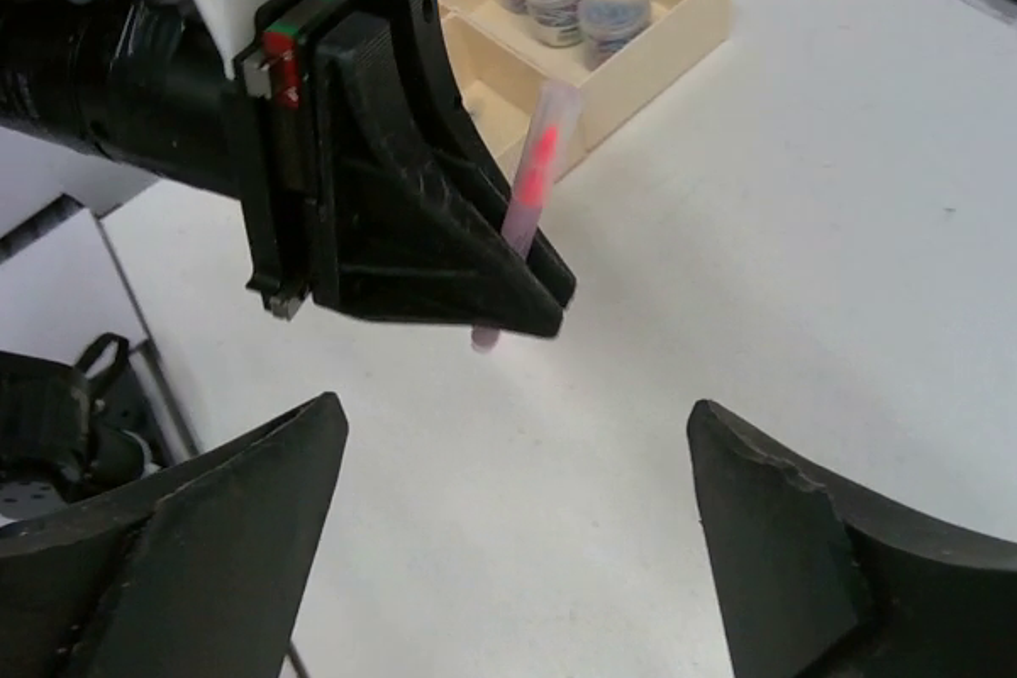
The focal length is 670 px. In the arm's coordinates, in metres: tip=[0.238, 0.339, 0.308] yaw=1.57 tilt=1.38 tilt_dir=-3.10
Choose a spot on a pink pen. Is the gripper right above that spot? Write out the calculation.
Pink pen: pixel (560, 105)
Where the gripper would land: (630, 588)
Error right in the picture ≈ 0.011 m (as if seen from straight overhead; perspective puts the point's pixel left of the landing spot)
Error up in the picture ≈ 0.093 m
Picture right, in the arm's axes = (cos(yaw), sin(yaw)) = (cos(1.57), sin(1.57)) = (0.001, 1.000)
Picture up, in the arm's axes = (-sin(yaw), cos(yaw)) = (-1.000, 0.001)
Move = error right × picture right + error up × picture up = 0.011 × (0.001, 1.000) + 0.093 × (-1.000, 0.001) = (-0.093, 0.011) m
Target = tip + move = (0.238, 0.339) + (-0.093, 0.011) = (0.145, 0.350) m
Distance to move = √((-0.093)² + 0.011²) = 0.094 m
Lined up (within 0.02 m)? 0.094 ≥ 0.02, so no
